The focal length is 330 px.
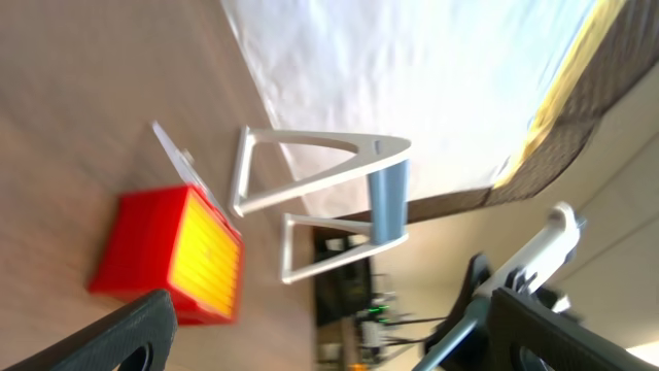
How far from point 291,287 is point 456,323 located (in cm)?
60.1

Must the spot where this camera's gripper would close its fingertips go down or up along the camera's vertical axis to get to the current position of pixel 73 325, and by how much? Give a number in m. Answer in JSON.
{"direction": "down", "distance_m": 0.054}

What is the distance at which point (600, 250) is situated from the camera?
7.279 feet

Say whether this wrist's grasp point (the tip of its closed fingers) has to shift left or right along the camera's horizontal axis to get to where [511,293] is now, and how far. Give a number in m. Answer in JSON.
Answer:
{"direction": "right", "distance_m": 0.048}

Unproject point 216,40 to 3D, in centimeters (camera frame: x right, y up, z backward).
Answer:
(-16.3, 22.4, -50.9)

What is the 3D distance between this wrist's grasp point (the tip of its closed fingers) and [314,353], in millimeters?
982

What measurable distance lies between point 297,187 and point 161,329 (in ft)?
1.30

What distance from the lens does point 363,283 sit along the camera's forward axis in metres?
1.23

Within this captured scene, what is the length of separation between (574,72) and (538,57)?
132mm

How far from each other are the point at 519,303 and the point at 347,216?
116.8cm

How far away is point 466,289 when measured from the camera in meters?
0.25

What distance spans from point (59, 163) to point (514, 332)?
264mm

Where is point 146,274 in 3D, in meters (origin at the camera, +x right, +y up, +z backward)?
(-0.120, -0.060, -0.226)

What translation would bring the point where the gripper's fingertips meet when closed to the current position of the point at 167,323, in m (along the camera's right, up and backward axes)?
(-0.046, -0.004, -0.001)

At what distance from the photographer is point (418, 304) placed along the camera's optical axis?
10.529 ft

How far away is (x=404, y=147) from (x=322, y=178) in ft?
0.43

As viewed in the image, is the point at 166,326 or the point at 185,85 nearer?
the point at 166,326

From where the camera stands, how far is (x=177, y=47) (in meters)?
0.39

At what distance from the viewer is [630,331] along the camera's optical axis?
224.4 cm

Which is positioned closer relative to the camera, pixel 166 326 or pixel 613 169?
pixel 166 326

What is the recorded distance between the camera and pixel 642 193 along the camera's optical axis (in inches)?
73.80

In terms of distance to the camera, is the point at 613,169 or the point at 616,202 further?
the point at 616,202

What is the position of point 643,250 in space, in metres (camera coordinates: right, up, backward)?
(1.929, -0.385, -1.997)

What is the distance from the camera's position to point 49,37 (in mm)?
222

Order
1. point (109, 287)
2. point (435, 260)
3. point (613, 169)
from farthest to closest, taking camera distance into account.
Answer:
point (435, 260), point (613, 169), point (109, 287)

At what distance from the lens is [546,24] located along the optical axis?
0.65 m

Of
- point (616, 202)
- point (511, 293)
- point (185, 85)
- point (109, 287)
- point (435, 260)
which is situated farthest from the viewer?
point (435, 260)
